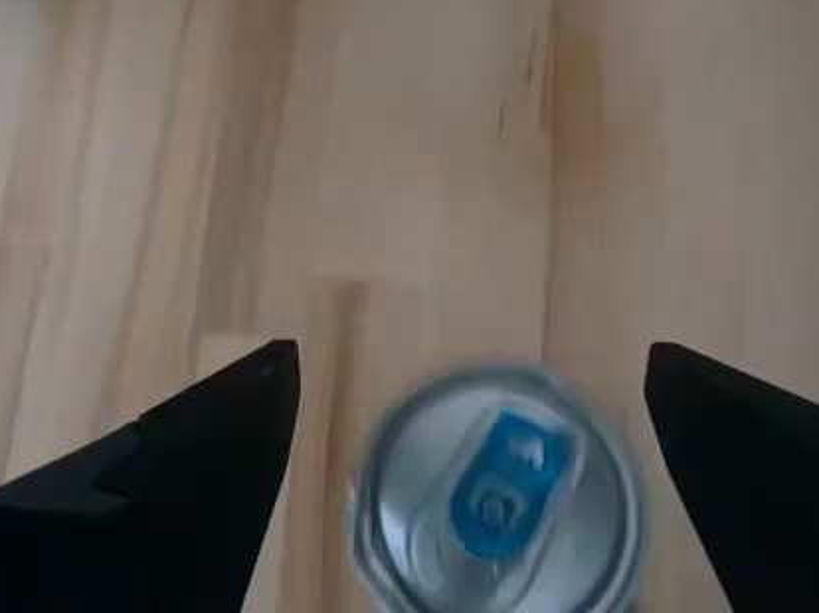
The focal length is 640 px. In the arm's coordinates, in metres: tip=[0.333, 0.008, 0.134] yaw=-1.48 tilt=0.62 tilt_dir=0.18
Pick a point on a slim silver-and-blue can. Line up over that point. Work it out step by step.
Slim silver-and-blue can: at (499, 493)
Where the gripper would land: (480, 377)
Error right in the image ~ 0.003 m
Error up in the image ~ -0.019 m
Image right, in the arm's axes = (cos(yaw), sin(yaw)) = (cos(-1.48), sin(-1.48)) = (0.091, -0.996)
Image up, in the arm's axes = (-sin(yaw), cos(yaw)) = (0.996, 0.091)
Move = error right * image right + error up * image up = 0.003 * (0.091, -0.996) + (-0.019) * (0.996, 0.091) = (-0.019, -0.005) m
Target = tip + move = (0.333, 0.008) + (-0.019, -0.005) = (0.314, 0.003) m
Distance to move = sqrt((-0.019)**2 + (-0.005)**2) = 0.01965 m
Lined up before moving (within 0.02 m)? 0.01965 < 0.02, so yes
